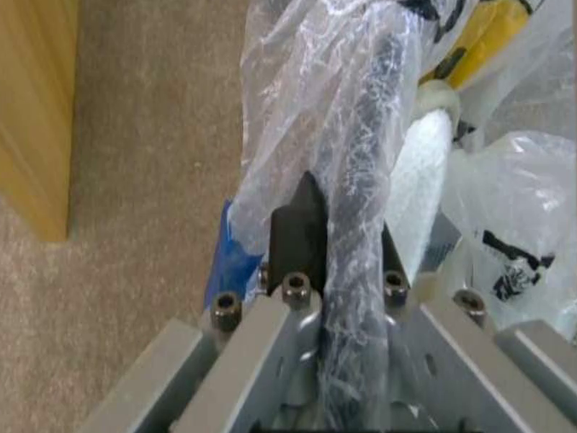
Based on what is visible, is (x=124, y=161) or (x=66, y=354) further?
(x=124, y=161)

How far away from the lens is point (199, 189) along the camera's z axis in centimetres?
42.2

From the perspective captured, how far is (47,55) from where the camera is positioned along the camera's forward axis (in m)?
0.333

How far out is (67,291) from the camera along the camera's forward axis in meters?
0.357

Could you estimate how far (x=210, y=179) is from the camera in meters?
0.430

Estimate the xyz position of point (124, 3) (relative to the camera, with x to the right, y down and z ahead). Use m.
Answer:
(-0.225, -0.219, 0.478)

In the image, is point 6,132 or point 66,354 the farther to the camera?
point 66,354

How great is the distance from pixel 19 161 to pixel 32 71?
0.067 meters

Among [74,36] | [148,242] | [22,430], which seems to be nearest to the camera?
[22,430]

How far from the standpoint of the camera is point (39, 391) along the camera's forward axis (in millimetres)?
327

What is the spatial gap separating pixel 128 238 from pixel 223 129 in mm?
153

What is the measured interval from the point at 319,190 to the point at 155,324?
0.294 meters

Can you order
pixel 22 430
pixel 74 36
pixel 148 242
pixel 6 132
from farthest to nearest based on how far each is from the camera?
pixel 74 36 → pixel 148 242 → pixel 22 430 → pixel 6 132

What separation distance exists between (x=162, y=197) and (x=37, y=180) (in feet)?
0.426

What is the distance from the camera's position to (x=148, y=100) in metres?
0.442

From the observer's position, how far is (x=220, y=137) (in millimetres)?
451

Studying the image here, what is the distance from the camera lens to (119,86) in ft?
1.436

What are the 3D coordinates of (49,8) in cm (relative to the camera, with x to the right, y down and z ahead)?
(-23.8, -15.6, 34.5)

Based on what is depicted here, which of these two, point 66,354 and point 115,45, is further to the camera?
point 115,45

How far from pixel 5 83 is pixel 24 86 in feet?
0.109

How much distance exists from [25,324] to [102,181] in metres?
0.130

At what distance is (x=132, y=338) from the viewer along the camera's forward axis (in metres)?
0.358

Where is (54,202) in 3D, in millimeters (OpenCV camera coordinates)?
(-227, -10, 342)
